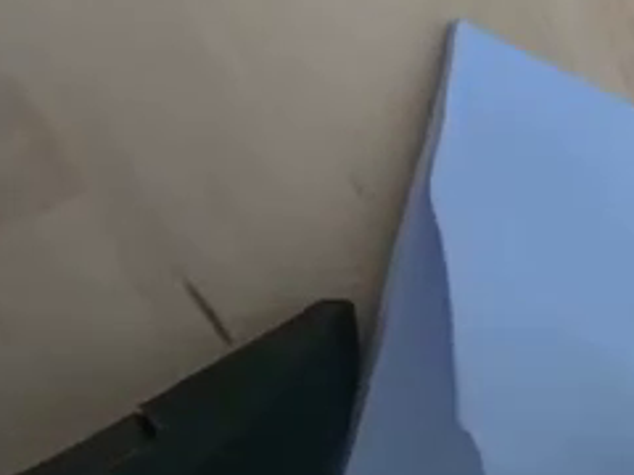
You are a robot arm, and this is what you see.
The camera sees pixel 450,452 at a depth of 11.1 cm.
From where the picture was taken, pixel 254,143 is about 10.5 cm away.
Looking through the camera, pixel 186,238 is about 10.3 cm away.
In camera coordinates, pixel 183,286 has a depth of 10.3 cm.
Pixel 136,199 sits 10.1 cm from the camera.
